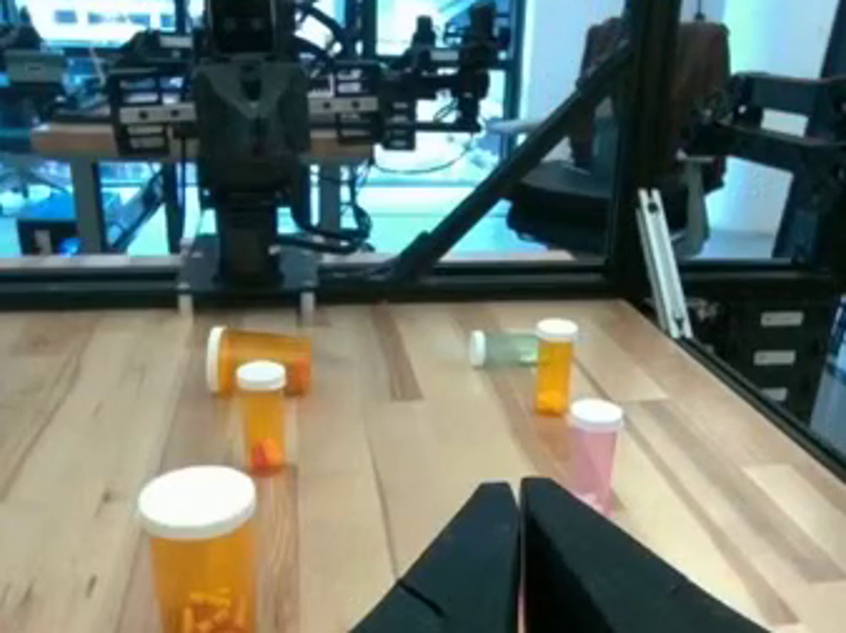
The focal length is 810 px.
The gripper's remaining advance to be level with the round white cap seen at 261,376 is 0.32 m.
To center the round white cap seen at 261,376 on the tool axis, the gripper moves 0.11 m left and 0.10 m down.
